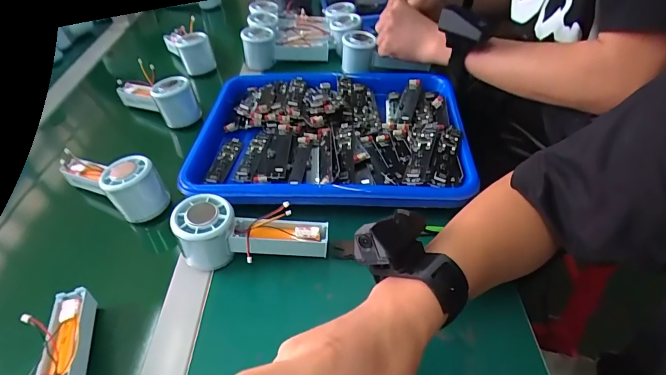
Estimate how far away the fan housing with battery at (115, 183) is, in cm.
47.0
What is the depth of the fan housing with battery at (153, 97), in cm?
59.8
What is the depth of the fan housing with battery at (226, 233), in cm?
39.1
